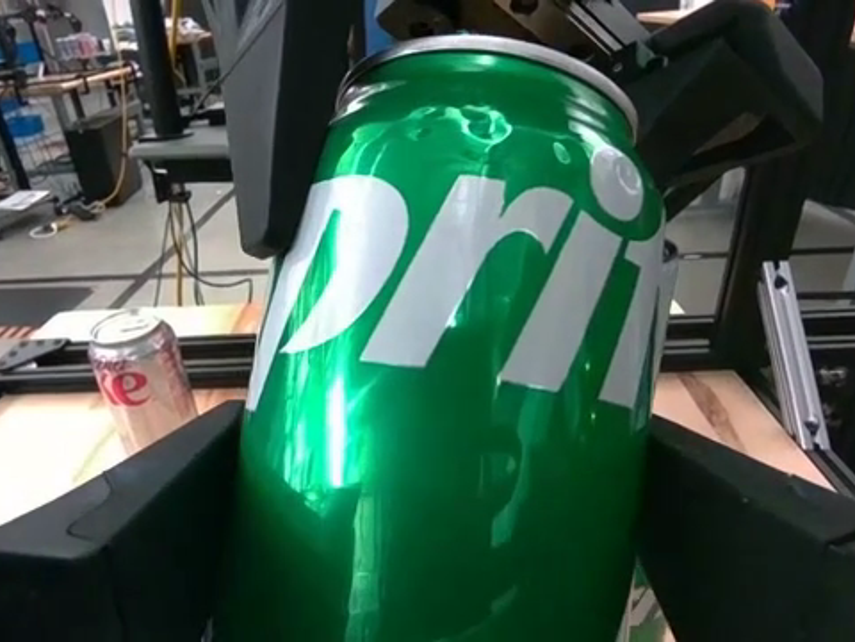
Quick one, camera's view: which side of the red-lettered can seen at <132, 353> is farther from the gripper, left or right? left
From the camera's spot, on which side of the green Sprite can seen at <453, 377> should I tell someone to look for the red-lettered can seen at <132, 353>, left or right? left
